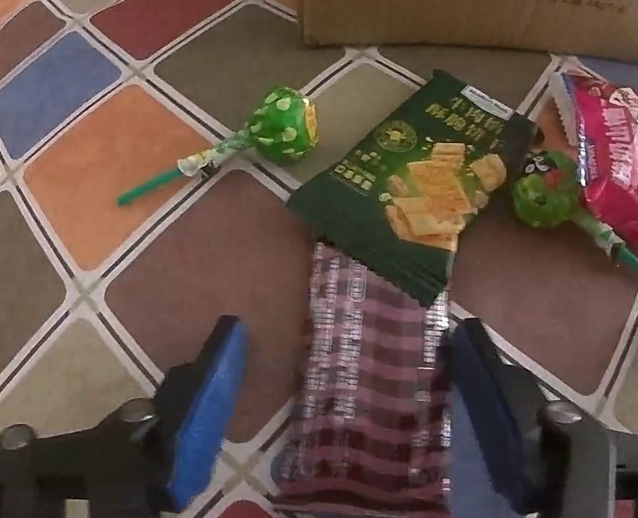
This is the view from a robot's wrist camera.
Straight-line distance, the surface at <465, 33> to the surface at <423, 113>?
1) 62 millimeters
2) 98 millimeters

1

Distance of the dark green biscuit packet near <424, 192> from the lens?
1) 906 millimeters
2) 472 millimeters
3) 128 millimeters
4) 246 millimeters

3

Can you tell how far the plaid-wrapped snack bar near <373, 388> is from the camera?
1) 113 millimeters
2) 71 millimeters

1

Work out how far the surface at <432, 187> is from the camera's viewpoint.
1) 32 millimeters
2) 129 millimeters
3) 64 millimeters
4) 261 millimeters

2

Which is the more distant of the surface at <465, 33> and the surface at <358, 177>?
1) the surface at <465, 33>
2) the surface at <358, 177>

1

